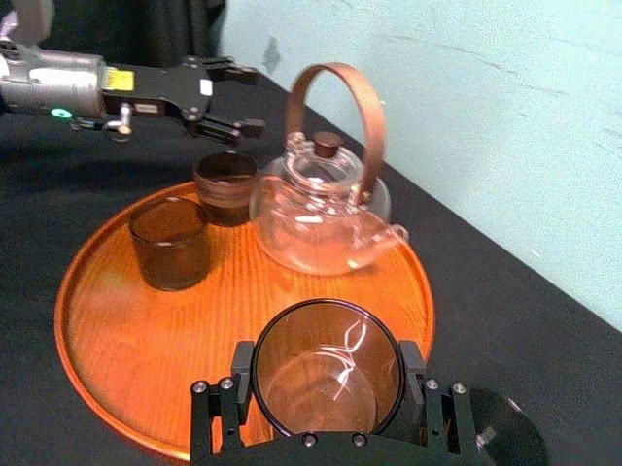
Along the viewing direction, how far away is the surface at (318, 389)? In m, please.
Around 0.192 meters.
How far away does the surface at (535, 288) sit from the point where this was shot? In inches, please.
Roughly 15.8 inches from the viewpoint.
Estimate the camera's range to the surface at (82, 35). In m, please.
Its depth is about 0.835 meters.
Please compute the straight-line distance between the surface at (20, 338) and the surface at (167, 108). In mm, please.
233 millimeters
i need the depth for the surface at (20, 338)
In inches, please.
Close to 11.8 inches.
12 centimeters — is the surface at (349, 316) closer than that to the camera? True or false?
false
